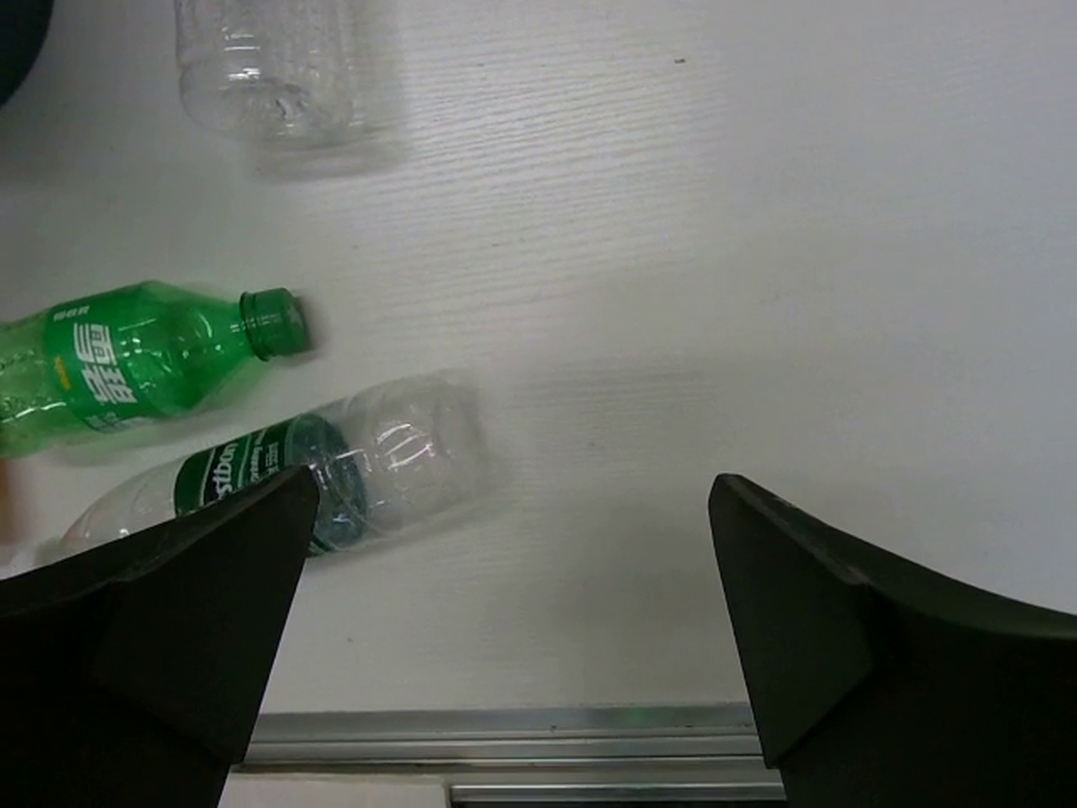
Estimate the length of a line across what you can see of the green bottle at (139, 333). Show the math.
True span ≈ 5.7 cm
Edges: (128, 288), (160, 417)
Span in pixels = sqrt((160 - 128)^2 + (417 - 288)^2) = 133 px
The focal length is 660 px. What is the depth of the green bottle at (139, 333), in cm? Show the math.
Distance = focal length * true span / span in pixels = 660 * 5.7 / 133 = 28.3 cm
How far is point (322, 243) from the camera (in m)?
0.310
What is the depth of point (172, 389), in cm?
28.4
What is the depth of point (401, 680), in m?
0.342
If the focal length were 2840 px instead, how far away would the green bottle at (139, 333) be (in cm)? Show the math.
Distance = focal length * true span / span in pixels = 2840 * 5.7 / 133 = 121.7 cm
